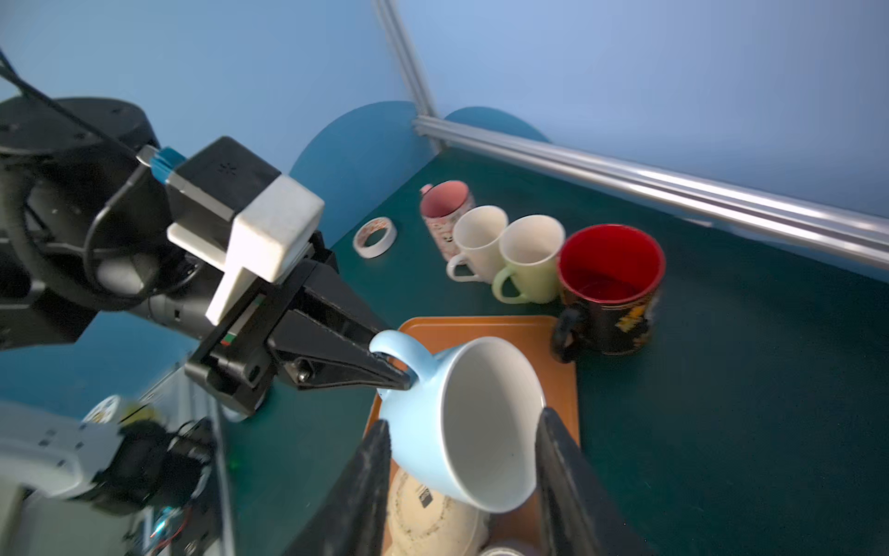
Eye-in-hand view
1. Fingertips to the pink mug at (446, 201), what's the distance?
The pink mug at (446, 201) is 44.0 cm away.
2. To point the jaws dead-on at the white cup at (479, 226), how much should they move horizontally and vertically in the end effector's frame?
Shift 5.5 cm right and 9.3 cm down.
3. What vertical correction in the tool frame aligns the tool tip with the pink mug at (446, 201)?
Shift 7.3 cm down.
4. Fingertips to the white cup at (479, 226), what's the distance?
The white cup at (479, 226) is 39.8 cm away.
